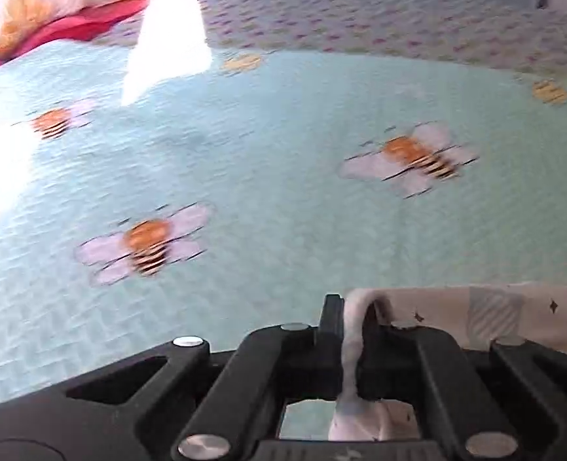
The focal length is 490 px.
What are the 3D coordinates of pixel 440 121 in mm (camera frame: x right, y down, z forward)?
(228, -158, 668)

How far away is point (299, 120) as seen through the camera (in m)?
0.682

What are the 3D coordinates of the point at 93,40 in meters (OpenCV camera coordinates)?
(-0.523, -0.490, 1.159)

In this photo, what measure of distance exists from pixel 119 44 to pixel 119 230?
2.599 ft

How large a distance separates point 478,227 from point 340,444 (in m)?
0.448

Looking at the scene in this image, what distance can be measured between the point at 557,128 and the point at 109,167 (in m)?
0.649

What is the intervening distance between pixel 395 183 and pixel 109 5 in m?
1.175

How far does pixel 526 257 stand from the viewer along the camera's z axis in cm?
42.5

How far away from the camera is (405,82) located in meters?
0.791

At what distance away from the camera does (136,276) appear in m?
0.440

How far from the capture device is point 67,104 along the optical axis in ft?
2.537

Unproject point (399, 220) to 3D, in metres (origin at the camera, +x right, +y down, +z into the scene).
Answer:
(0.118, -0.010, 0.487)

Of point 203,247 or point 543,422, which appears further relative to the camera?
point 203,247

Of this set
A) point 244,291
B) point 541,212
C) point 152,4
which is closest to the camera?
point 244,291

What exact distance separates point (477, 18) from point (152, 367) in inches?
54.69

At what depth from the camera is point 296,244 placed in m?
0.465

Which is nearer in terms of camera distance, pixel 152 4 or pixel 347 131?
pixel 347 131

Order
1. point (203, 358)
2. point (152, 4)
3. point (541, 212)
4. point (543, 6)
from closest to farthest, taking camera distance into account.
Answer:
point (203, 358)
point (541, 212)
point (152, 4)
point (543, 6)

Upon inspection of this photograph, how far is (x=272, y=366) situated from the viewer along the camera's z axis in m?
0.087

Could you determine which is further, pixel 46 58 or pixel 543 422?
pixel 46 58

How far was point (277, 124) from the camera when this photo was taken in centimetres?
67.4

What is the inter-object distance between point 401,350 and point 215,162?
525 mm

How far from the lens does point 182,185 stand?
56.2cm
